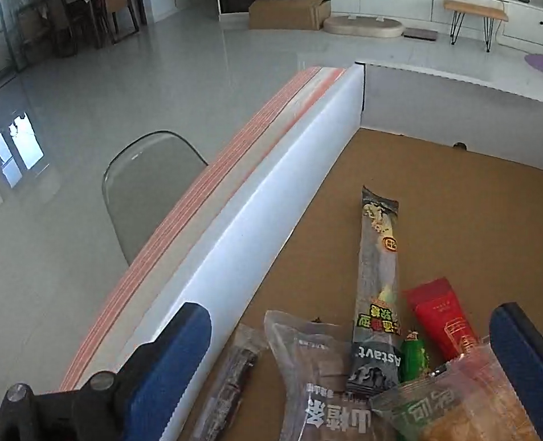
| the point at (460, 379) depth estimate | 18.1cm. |
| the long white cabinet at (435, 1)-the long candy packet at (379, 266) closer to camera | The long candy packet. |
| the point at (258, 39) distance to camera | 252.4cm. |
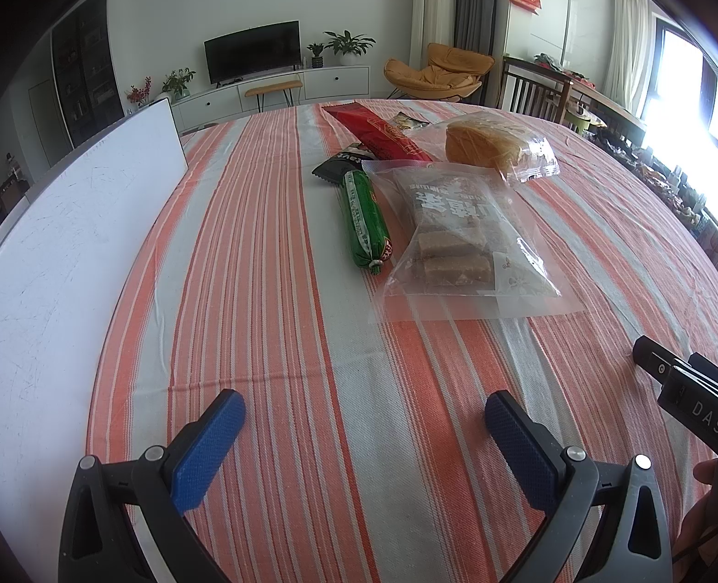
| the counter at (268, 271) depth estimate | 15.8cm. |
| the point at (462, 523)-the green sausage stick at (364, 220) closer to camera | The point at (462, 523). |
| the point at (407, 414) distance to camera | 10.6cm. |
